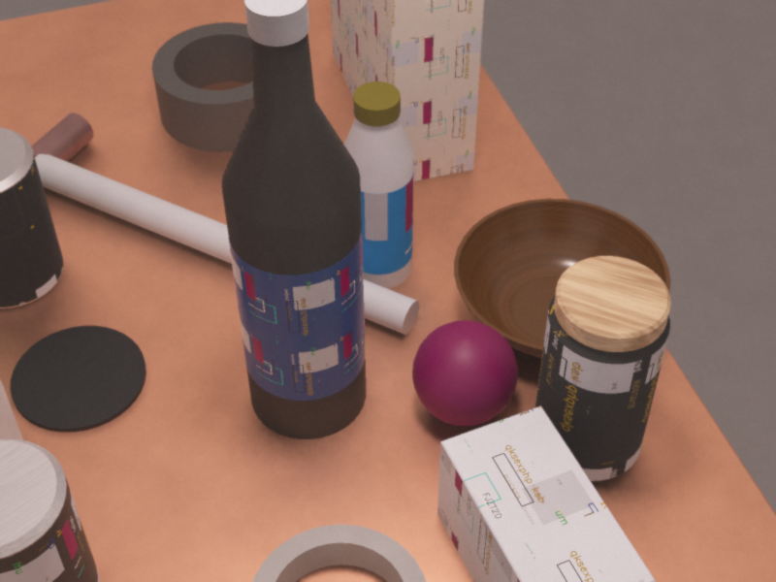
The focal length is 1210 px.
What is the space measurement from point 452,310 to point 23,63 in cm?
46.6

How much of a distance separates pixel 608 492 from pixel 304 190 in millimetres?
275

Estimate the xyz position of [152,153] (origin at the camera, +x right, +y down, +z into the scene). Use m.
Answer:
(-0.188, -0.110, 0.967)

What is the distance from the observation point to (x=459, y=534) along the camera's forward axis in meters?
0.700

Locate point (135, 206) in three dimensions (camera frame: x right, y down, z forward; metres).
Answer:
(-0.186, -0.062, 0.890)

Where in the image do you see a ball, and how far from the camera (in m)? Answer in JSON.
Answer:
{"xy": [465, 372], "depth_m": 0.733}

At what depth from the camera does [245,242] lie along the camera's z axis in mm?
657

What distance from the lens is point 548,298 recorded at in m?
0.851

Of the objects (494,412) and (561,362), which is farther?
(494,412)

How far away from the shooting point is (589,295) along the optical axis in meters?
0.670

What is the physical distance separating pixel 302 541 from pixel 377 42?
380 mm

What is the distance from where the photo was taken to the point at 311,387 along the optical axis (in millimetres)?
735

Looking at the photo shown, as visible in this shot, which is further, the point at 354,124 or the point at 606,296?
the point at 354,124

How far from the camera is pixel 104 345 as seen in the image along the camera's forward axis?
82.2 cm

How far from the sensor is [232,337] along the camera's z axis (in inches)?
32.77

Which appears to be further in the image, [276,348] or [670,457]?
[670,457]

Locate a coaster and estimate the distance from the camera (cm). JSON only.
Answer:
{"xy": [78, 378], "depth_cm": 80.2}

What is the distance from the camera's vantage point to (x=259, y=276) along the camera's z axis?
26.41 inches

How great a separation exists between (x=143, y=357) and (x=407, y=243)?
19.7 centimetres
